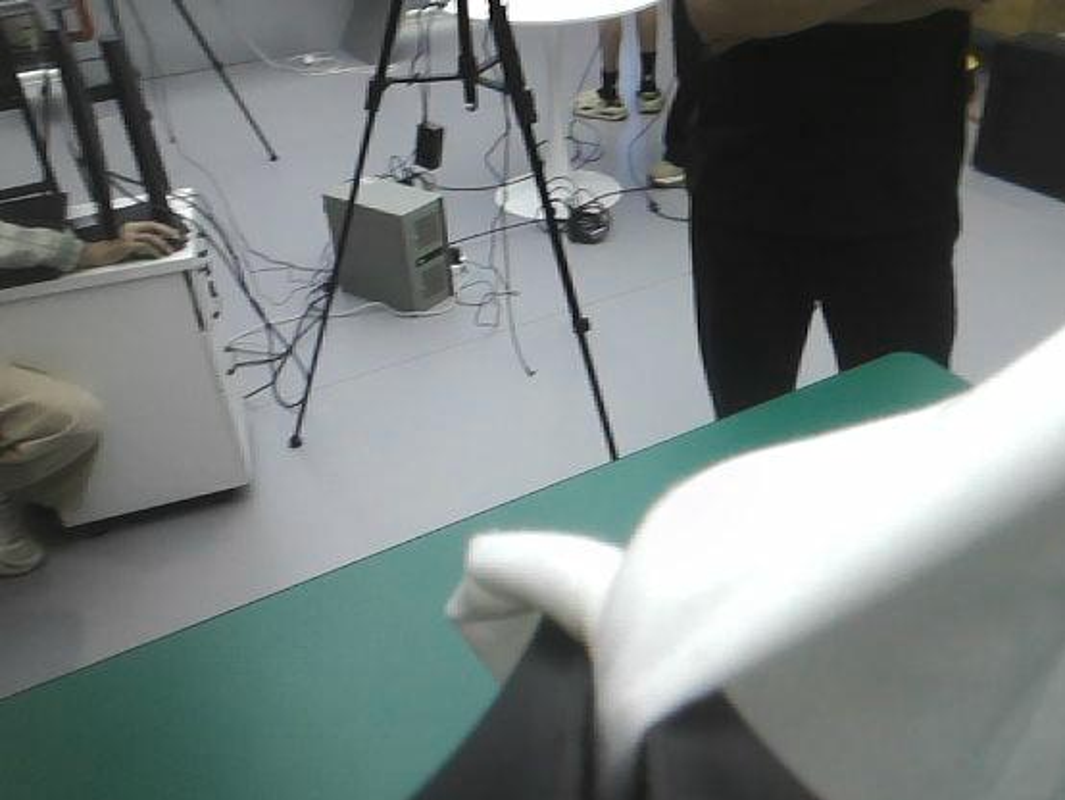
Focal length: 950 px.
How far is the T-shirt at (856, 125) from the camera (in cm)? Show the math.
Actual span ≈ 34.7 cm
Opposite edges: (694, 125), (964, 125)
Span in pixels = 964 - 694 = 270 px
Distance = focal length × actual span / span in pixels = 950 × 34.7 / 270 = 122.1 cm
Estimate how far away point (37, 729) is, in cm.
71.0
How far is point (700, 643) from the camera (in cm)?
9.5
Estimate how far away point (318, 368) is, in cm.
262.6
